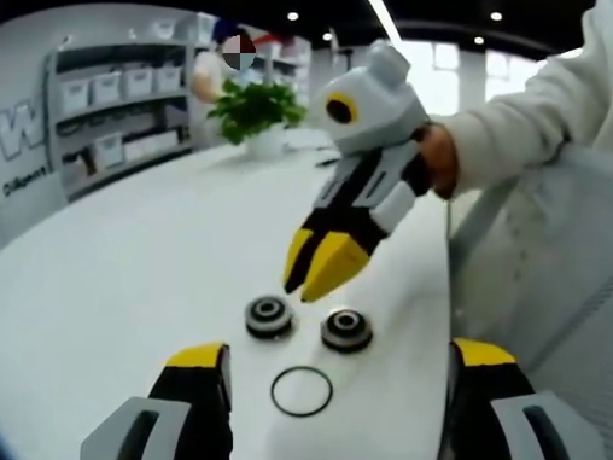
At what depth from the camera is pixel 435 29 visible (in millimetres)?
3440

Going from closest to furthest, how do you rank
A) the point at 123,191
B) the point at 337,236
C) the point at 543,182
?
the point at 337,236 < the point at 543,182 < the point at 123,191

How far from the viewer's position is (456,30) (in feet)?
9.569

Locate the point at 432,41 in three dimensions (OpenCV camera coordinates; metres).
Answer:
(2.362, -3.749, 3.601)

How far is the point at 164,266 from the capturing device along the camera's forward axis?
0.315 m

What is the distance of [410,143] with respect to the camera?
0.545 feet

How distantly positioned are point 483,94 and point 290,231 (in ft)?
17.588

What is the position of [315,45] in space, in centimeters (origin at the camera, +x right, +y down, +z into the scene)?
(7.6, -384.0, 435.7)

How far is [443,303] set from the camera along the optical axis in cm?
22.4

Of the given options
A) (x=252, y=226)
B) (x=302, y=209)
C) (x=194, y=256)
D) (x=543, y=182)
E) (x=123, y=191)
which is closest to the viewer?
(x=543, y=182)

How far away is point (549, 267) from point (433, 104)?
204.28 inches

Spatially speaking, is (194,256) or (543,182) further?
(194,256)

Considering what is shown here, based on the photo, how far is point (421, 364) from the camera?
0.168 metres

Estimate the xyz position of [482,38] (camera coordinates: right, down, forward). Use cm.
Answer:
(329.6, -381.6, 306.6)

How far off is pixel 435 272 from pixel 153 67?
2.995 m

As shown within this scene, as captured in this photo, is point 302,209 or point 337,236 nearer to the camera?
point 337,236

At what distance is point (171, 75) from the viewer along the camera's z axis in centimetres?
180.3

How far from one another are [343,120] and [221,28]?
12.424 feet

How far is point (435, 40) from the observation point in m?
3.567

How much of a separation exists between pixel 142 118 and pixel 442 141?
2955 mm

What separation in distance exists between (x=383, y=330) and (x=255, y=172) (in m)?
0.639

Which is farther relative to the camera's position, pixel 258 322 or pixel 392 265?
pixel 392 265

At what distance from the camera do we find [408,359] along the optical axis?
6.88 inches
